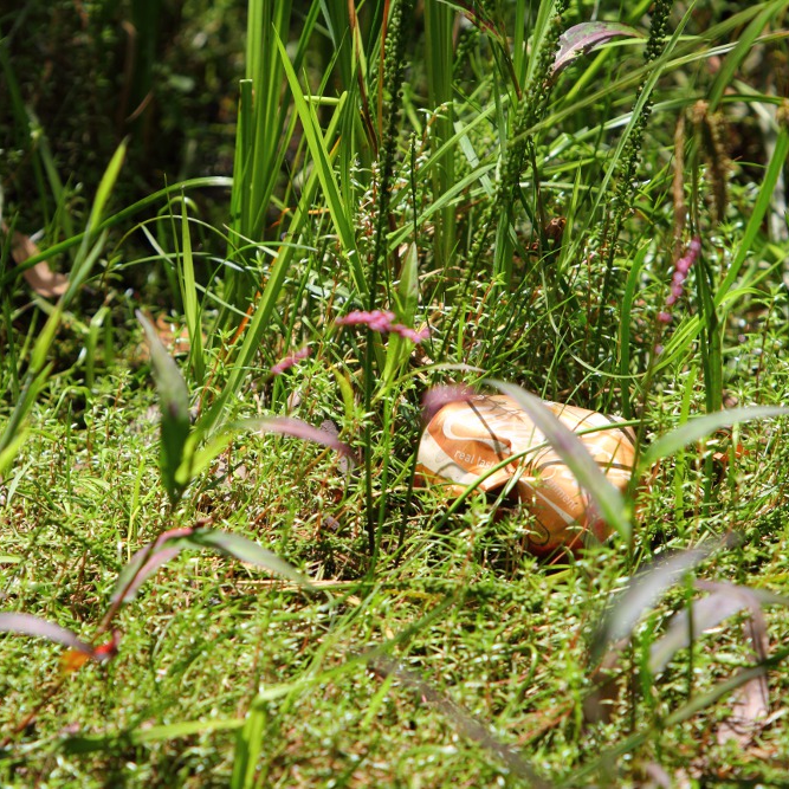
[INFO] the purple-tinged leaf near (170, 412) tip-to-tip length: 83mm
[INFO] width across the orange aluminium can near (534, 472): 76mm
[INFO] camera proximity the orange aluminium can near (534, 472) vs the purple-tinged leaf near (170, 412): the purple-tinged leaf
